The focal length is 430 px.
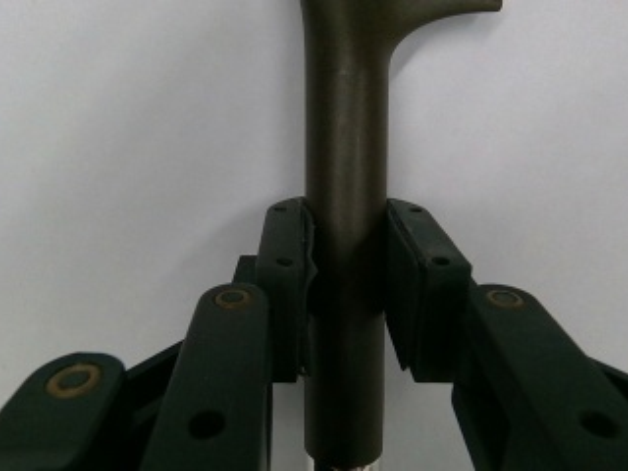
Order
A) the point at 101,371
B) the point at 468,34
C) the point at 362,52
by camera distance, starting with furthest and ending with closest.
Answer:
the point at 468,34 → the point at 362,52 → the point at 101,371

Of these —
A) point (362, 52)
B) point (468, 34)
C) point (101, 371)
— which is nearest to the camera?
point (101, 371)

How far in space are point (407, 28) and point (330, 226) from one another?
0.147ft

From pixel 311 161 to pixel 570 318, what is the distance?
0.275 feet

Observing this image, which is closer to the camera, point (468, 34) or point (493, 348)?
point (493, 348)

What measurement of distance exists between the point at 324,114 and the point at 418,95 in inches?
1.36

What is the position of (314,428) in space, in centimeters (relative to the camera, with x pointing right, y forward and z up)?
(0.0, 8.8, -4.0)

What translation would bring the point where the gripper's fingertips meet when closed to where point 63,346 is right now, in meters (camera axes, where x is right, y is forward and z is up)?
(-0.077, 0.002, -0.028)

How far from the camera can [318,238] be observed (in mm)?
87

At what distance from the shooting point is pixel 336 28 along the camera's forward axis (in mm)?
84

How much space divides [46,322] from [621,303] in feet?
0.506

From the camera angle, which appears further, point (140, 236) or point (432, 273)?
point (140, 236)

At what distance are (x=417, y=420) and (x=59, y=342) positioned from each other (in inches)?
3.90

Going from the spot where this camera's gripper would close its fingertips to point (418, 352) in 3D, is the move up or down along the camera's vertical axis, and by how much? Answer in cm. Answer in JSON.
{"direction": "down", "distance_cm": 1.9}

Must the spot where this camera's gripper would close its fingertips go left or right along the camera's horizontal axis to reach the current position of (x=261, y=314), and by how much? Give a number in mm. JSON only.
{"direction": "left", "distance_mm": 19}

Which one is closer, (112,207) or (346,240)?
(346,240)

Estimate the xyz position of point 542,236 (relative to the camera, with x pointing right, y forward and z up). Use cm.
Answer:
(6.0, 11.1, 0.0)

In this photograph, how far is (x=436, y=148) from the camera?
0.354ft

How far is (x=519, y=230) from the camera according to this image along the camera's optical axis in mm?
111

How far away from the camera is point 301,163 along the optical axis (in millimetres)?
108

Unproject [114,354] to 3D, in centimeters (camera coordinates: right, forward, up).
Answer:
(-5.3, 11.4, -3.2)

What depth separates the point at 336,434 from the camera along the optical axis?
0.283ft

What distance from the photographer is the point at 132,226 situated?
0.360 ft

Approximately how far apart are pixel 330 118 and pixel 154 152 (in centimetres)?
5.0

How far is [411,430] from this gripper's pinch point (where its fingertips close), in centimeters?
5.5

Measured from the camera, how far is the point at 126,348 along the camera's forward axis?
0.374ft

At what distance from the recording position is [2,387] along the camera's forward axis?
11.5cm
